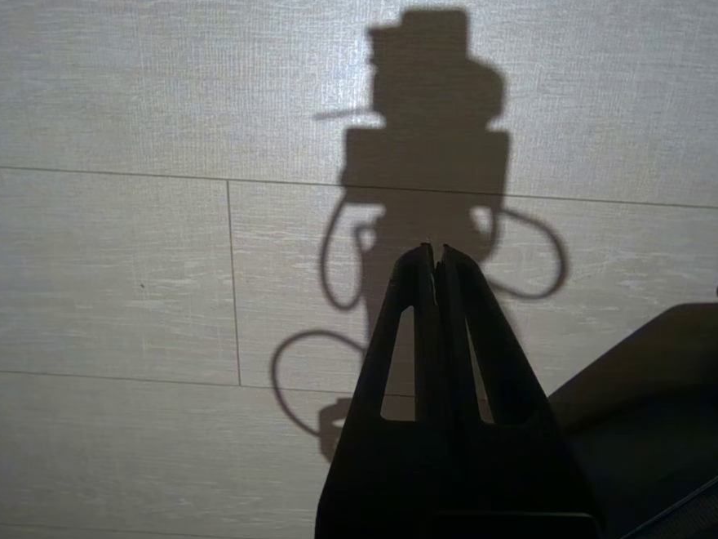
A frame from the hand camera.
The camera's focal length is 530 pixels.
* **camera range to the floor at pixel [69, 272] (centimetres):** 47.9
* **lens-to-pixel [468, 17] distance (centimetres):** 38.5
